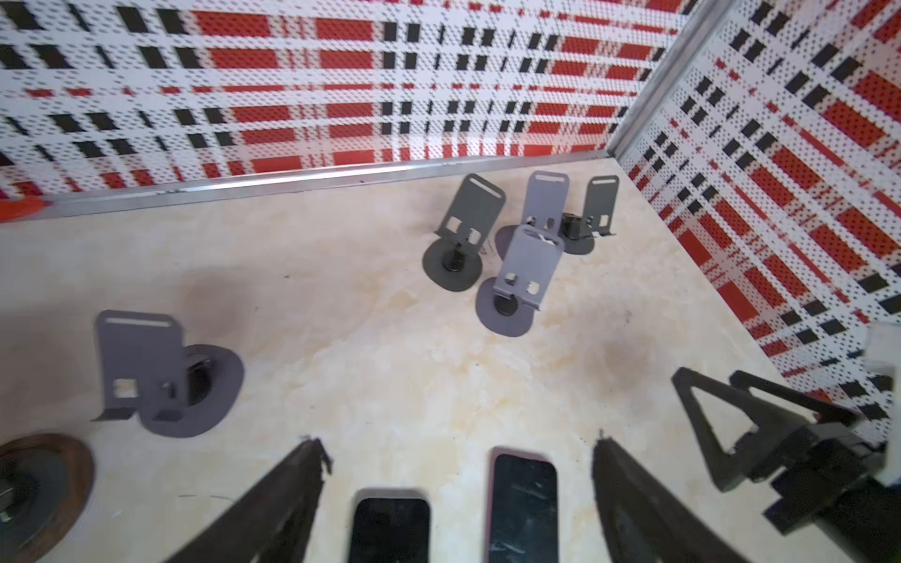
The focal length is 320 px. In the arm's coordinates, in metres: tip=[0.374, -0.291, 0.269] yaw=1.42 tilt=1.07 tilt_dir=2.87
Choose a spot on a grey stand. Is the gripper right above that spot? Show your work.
Grey stand: at (167, 380)
Where the gripper would land: (395, 494)
Error right in the image ≈ -0.192 m
Error up in the image ≈ 0.071 m
Image right, in the arm's axes = (cos(yaw), sin(yaw)) = (cos(1.42), sin(1.42)) = (0.150, 0.989)
Image up, in the arm's axes = (-sin(yaw), cos(yaw)) = (-0.989, 0.150)
Move = error right · image right + error up · image up = -0.192 · (0.150, 0.989) + 0.071 · (-0.989, 0.150) = (-0.099, -0.179) m
Target = tip + move = (0.374, -0.291) + (-0.099, -0.179) = (0.275, -0.470) m
Length of the move = √((-0.099)² + (-0.179)²) = 0.205 m
Lined up (within 0.02 m)? 0.205 ≥ 0.02, so no
